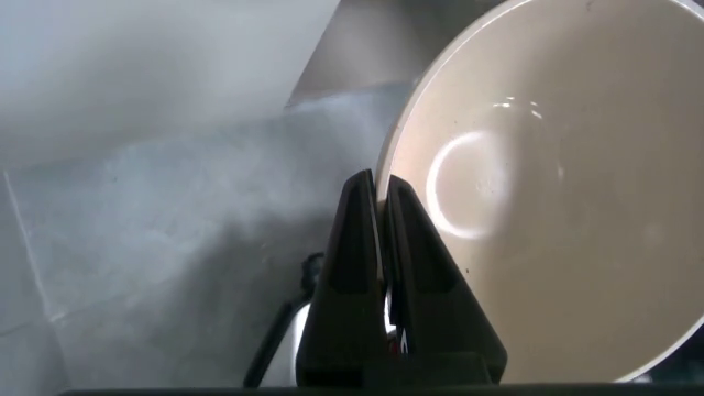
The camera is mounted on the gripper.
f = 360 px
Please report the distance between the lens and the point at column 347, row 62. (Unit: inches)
~25.2 inches
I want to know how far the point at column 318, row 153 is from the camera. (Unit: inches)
~29.2 inches
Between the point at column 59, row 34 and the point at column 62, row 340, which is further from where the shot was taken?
The point at column 62, row 340
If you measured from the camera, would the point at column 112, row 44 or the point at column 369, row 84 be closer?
The point at column 112, row 44
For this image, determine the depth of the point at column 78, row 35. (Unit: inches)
~10.3 inches
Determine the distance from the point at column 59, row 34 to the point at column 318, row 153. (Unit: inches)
~20.0 inches
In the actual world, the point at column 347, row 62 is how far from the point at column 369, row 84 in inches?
~2.2 inches
